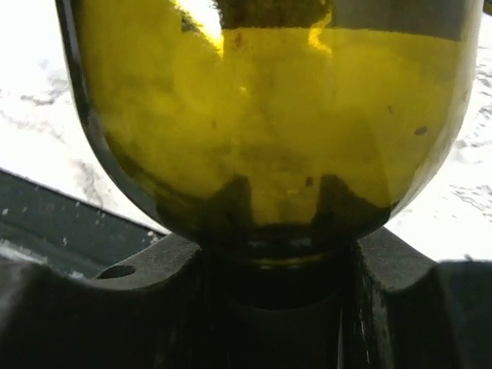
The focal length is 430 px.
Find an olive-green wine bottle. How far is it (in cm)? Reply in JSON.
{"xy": [270, 66], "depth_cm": 6.8}
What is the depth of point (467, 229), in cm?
31.2
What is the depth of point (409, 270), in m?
0.07
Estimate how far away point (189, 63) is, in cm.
6.8
